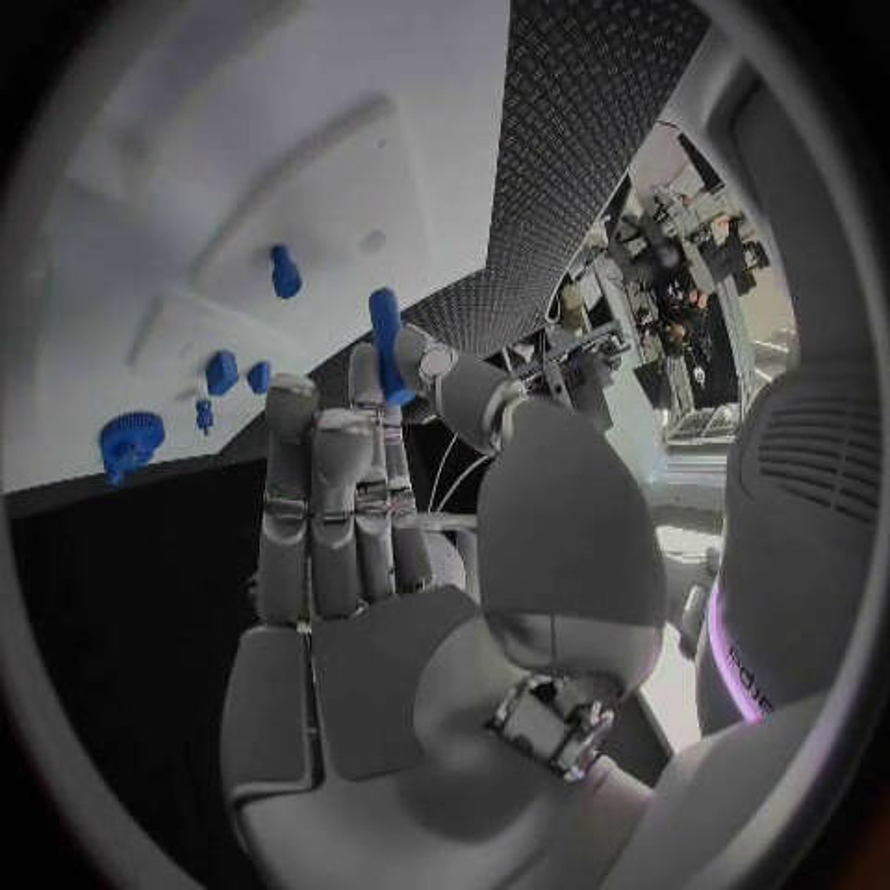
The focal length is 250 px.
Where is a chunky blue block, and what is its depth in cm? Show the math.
Pixel: (221, 371)
Opposite edges: (222, 351), (222, 394)
Apparent span = 394 - 351 = 43 px
True span ≈ 2.2 cm
Distance = focal length * true span / apparent span = 250 * 2.2 / 43 = 12.8 cm
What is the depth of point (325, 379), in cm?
27.8
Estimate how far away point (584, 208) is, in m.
0.167
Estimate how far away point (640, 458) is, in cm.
283.6
